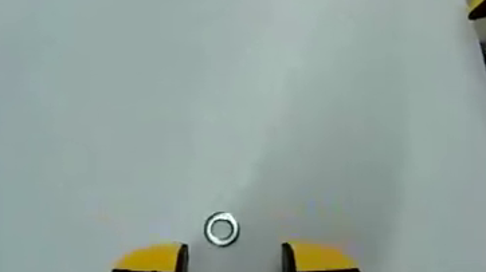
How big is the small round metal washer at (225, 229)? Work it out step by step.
Physical span ~ 1.9 cm
Edges: (204, 229), (238, 229)
Span in the image = 238 - 204 = 34 px
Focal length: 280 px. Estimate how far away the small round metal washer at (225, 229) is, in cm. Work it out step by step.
Distance = focal length * physical span / span in the image = 280 * 1.9 / 34 = 15.6 cm
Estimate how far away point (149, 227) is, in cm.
15.4
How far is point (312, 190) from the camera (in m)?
0.154
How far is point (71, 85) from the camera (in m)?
0.204
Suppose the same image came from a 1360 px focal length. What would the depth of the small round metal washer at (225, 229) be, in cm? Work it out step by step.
Distance = focal length * physical span / span in the image = 1360 * 1.9 / 34 = 76.0 cm
